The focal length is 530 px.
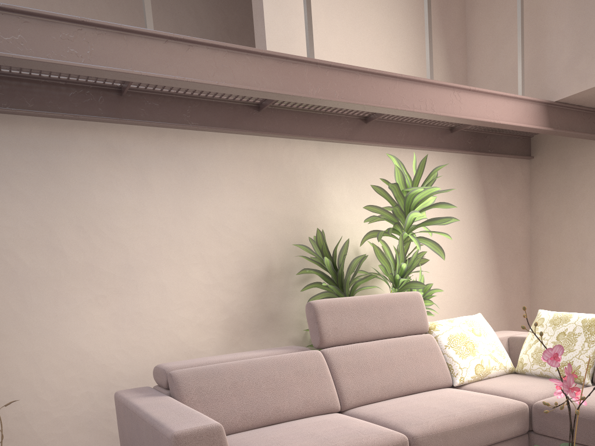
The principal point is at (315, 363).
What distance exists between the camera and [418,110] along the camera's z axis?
3.23 meters

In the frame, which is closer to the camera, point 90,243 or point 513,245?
point 90,243

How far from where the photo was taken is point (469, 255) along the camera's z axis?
4598mm

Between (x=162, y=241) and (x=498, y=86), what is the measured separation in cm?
303

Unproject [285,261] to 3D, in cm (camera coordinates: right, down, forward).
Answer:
(-21, -72, 368)

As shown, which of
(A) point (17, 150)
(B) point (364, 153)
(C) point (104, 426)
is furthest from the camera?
(B) point (364, 153)

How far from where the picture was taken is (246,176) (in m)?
3.48

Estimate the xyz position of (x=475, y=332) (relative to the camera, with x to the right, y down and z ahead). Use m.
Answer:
(0.98, -0.19, 3.22)

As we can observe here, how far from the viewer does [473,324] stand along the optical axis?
3.26 m

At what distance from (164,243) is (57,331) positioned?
0.81m

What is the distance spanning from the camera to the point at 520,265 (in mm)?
4946

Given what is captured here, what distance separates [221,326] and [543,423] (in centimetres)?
203

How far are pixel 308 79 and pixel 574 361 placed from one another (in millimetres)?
2140

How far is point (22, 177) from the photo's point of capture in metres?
2.83

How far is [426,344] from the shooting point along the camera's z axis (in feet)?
10.1

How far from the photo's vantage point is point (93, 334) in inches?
121

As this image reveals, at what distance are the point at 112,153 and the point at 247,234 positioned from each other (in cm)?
93

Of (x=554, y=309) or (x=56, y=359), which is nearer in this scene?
(x=56, y=359)

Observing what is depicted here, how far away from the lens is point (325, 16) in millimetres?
3773

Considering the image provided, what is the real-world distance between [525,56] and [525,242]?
1568 mm

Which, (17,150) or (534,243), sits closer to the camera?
(17,150)

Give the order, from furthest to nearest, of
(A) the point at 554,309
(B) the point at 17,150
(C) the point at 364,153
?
(A) the point at 554,309, (C) the point at 364,153, (B) the point at 17,150

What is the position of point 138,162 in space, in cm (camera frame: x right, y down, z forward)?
(-105, -119, 313)
